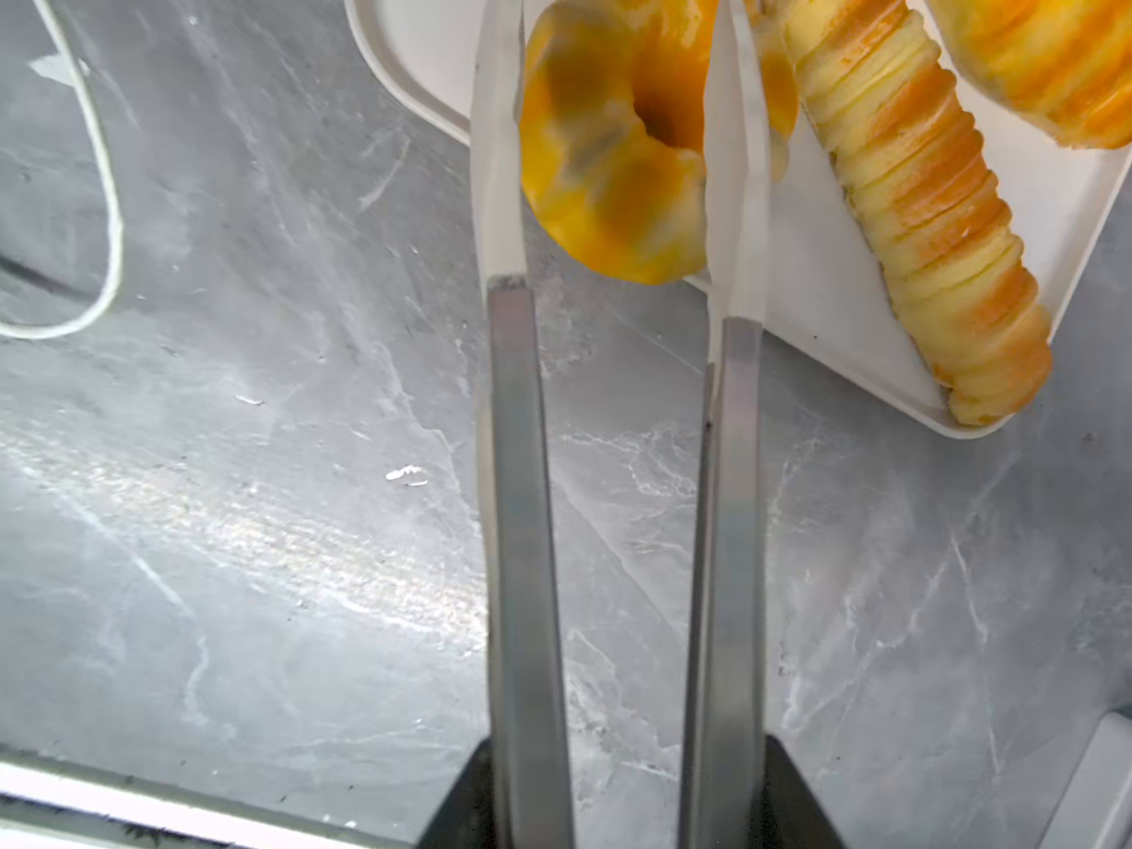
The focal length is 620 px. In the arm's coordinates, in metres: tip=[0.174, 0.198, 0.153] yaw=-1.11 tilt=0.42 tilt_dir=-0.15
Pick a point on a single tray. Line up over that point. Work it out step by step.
Single tray: at (429, 4)
Where the gripper would land: (522, 505)
Offset right in the image ≈ -0.028 m
Offset up in the image ≈ 0.161 m
Image right, in the arm's axes = (cos(yaw), sin(yaw)) = (cos(-1.11), sin(-1.11)) = (0.445, -0.896)
Image up, in the arm's axes = (-sin(yaw), cos(yaw)) = (0.896, 0.445)
Move = offset right * image right + offset up * image up = -0.028 * (0.445, -0.896) + 0.161 * (0.896, 0.445) = (0.132, 0.097) m
Target = tip + move = (0.174, 0.198) + (0.132, 0.097) = (0.306, 0.295) m
Distance to move = sqrt(0.132^2 + 0.097^2) = 0.164 m
Lined up before the move (within 0.02 m)? 0.164 >= 0.02, so no
